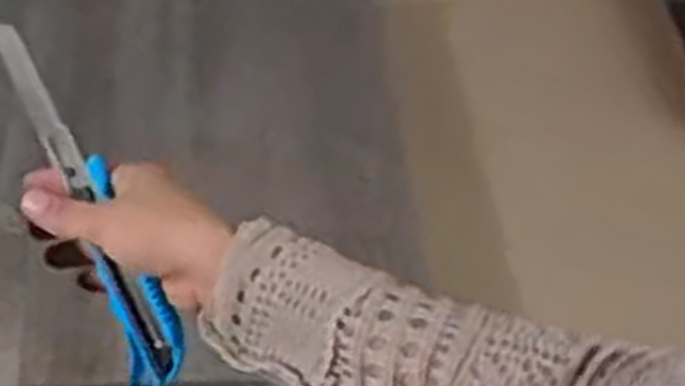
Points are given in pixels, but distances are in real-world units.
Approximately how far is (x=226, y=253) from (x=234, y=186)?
1607 millimetres

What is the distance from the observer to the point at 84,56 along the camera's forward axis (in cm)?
201.4

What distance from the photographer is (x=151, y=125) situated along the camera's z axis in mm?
2113

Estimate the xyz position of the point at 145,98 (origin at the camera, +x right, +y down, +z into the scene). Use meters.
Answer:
(-0.370, -0.177, 2.074)

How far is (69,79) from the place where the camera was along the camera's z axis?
2053 millimetres

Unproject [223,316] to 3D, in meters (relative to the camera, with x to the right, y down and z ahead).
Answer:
(-0.058, 0.060, 0.534)

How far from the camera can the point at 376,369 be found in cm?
50.4

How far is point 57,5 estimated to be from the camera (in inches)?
76.45

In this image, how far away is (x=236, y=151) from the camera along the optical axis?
2.125 m

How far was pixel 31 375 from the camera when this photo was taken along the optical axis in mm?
1288

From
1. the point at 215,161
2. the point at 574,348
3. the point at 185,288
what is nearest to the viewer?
the point at 574,348

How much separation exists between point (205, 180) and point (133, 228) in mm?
1572

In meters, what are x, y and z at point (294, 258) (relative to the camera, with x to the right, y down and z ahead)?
(-0.023, 0.031, 0.528)

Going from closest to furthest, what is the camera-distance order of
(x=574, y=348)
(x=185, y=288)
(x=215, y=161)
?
(x=574, y=348) → (x=185, y=288) → (x=215, y=161)

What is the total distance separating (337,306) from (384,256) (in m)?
1.773

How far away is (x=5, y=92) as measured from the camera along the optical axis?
196.9 centimetres

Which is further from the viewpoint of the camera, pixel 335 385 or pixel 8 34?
pixel 8 34

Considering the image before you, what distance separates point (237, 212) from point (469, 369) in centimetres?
170.1

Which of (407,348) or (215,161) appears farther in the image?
(215,161)

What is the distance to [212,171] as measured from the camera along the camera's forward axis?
2.124 m

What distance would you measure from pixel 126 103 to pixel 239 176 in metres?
0.253

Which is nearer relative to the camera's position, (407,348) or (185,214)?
(407,348)

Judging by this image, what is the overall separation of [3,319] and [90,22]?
1.473 metres
